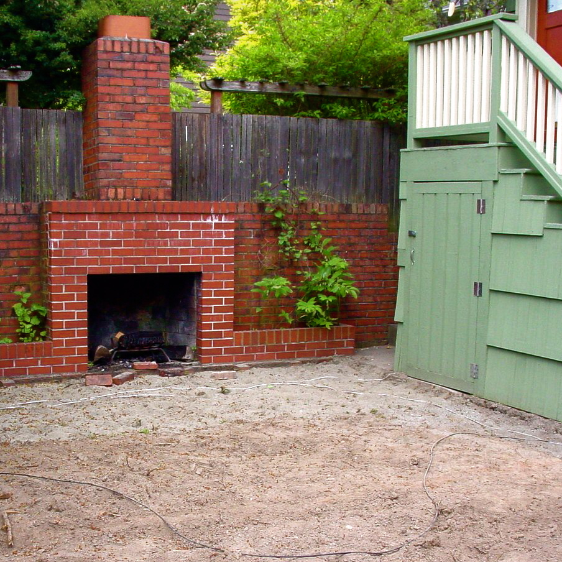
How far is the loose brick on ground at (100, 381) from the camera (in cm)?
720.7
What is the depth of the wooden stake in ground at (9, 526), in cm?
397.8
